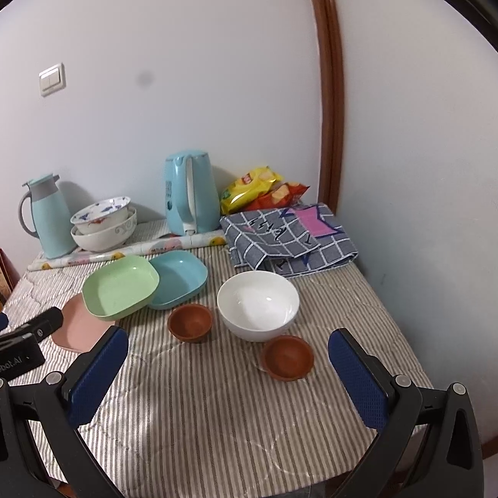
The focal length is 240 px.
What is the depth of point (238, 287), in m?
0.39
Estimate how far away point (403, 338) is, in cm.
31.5
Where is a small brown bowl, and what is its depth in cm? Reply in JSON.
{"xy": [286, 357], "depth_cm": 30.8}
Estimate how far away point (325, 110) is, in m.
0.56
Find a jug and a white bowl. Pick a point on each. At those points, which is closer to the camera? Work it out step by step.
Jug: pixel (186, 210), depth ≈ 49.5 cm
White bowl: pixel (258, 305), depth ≈ 38.4 cm
Comparison: 38.4 < 49.5
Closer to the camera: white bowl
